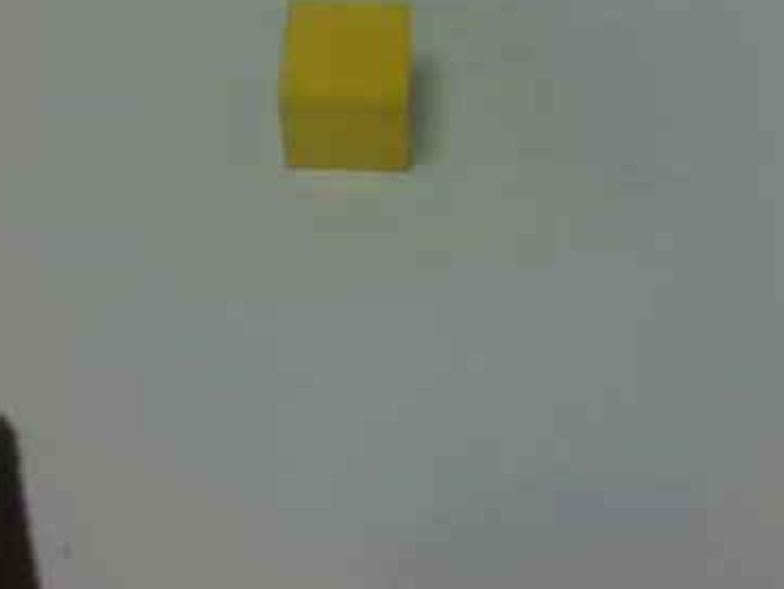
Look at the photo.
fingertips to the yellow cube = 11in
